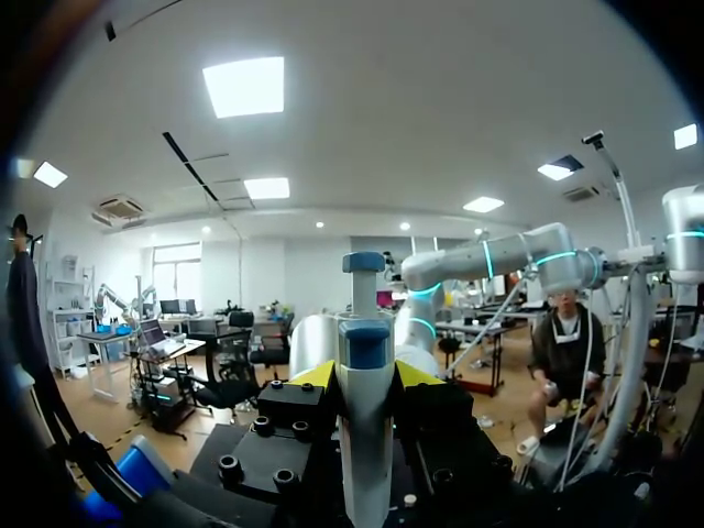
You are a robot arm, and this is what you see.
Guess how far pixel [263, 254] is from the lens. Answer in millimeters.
4913 mm
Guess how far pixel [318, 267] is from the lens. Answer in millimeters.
5219 mm
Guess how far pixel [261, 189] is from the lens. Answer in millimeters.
2818 mm
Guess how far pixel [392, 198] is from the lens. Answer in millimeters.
3737 mm
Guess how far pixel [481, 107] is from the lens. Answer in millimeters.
1464 mm
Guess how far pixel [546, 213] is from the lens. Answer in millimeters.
4234 mm
